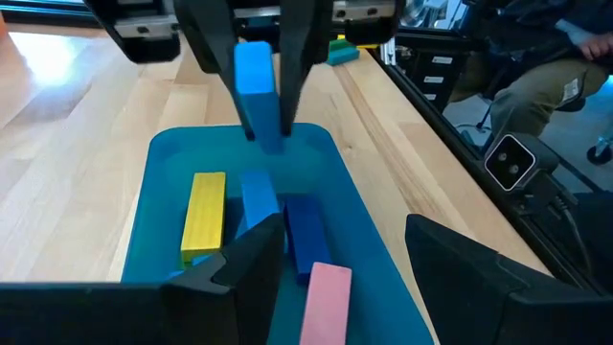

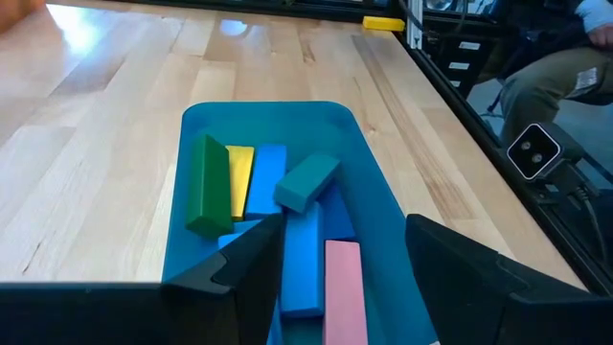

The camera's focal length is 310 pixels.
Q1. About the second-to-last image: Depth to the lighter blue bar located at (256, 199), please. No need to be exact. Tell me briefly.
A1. Maybe 21cm.

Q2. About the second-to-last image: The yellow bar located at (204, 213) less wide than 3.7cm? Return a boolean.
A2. True

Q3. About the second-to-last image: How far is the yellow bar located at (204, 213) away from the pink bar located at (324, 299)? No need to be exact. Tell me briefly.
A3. About 9cm, straight-line.

